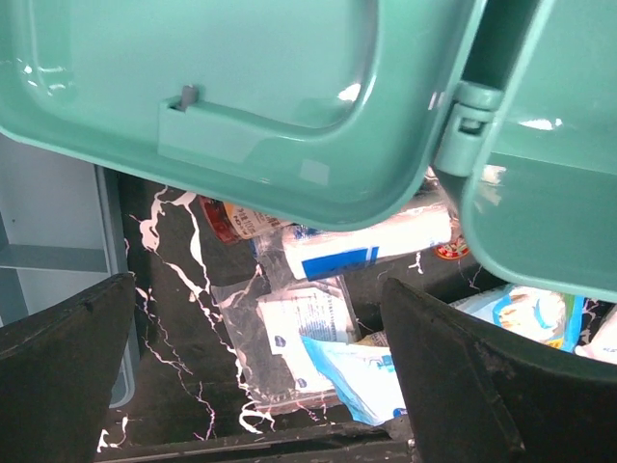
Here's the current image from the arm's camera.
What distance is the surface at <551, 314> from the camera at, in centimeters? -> 24.9 centimeters.
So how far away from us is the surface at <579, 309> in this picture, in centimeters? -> Maybe 26.6 centimeters.
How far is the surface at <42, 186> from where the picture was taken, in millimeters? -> It's roughly 220 millimeters from the lens.
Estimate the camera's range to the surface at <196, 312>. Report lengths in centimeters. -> I'd estimate 26.6 centimeters.
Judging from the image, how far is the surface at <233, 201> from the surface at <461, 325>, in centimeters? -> It's about 7.1 centimeters.
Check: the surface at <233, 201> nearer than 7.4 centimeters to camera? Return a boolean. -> false
